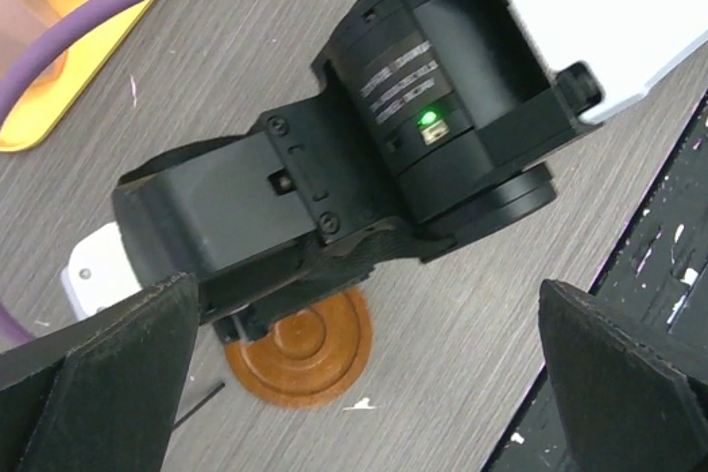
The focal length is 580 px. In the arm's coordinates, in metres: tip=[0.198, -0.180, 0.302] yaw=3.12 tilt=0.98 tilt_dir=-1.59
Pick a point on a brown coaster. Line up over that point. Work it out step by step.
Brown coaster: pixel (298, 368)
Spot straight below the gripper: (370, 281)
Gap right in the image ≈ -0.052 m
Gap up in the image ≈ -0.063 m
Image right, in the arm's axes = (cos(yaw), sin(yaw)) = (cos(3.12), sin(3.12)) = (-1.000, 0.022)
Image up, in the arm's axes = (-sin(yaw), cos(yaw)) = (-0.022, -1.000)
Move = gap right · image right + gap up · image up = -0.052 · (-1.000, 0.022) + (-0.063) · (-0.022, -1.000) = (0.053, 0.062) m
Target = tip + move = (0.198, -0.180) + (0.053, 0.062) = (0.251, -0.118) m
Distance to move = √(0.053² + 0.062²) = 0.082 m
Lined up before the move (within 0.02 m)? 0.082 ≥ 0.02, so no
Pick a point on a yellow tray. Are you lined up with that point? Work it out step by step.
Yellow tray: pixel (45, 104)
Spot straight below the gripper: (370, 281)
Gap right in the image ≈ -0.247 m
Gap up in the image ≈ 0.133 m
Image right, in the arm's axes = (cos(yaw), sin(yaw)) = (cos(3.12), sin(3.12)) = (-1.000, 0.022)
Image up, in the arm's axes = (-sin(yaw), cos(yaw)) = (-0.022, -1.000)
Move = gap right · image right + gap up · image up = -0.247 · (-1.000, 0.022) + 0.133 · (-0.022, -1.000) = (0.244, -0.138) m
Target = tip + move = (0.198, -0.180) + (0.244, -0.138) = (0.442, -0.318) m
Distance to move = √(0.244² + (-0.138)²) = 0.280 m
Lined up (within 0.02 m)? 0.280 ≥ 0.02, so no
